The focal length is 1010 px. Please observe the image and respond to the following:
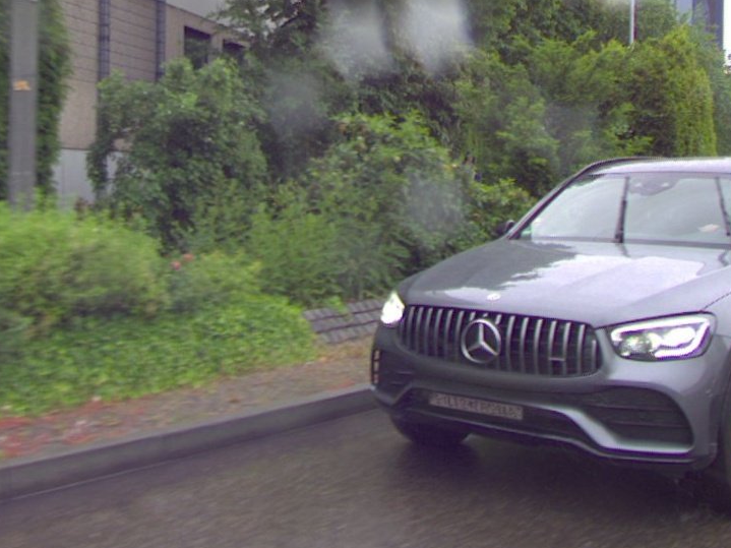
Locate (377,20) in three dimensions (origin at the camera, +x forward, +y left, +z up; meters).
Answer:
(18.57, -0.22, 4.48)

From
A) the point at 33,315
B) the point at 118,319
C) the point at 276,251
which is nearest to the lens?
the point at 33,315

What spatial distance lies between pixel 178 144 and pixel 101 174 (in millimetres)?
1296

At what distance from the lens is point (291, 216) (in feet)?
29.1

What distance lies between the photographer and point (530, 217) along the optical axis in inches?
263

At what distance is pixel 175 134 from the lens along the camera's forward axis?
14.7 metres

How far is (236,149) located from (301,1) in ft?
12.2

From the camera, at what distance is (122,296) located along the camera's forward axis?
22.2 ft

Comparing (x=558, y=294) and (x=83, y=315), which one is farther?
(x=83, y=315)

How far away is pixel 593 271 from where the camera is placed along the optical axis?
521 centimetres

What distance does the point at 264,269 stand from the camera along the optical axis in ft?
28.6

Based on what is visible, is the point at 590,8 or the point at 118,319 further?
the point at 590,8

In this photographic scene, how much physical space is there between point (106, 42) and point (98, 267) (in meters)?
11.8

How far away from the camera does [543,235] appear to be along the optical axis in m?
6.31

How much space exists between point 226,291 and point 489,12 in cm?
2264

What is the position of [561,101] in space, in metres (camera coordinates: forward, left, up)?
(13.87, -2.56, 2.23)

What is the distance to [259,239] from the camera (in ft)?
28.1

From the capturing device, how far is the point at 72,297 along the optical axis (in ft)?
20.6

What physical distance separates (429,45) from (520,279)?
20.2 metres

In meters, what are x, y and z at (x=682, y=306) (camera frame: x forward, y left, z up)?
(4.71, -1.35, -0.12)

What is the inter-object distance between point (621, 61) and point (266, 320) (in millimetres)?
8279

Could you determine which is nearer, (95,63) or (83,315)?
(83,315)

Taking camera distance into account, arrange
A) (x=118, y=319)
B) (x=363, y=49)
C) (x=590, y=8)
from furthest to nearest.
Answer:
(x=590, y=8) → (x=363, y=49) → (x=118, y=319)
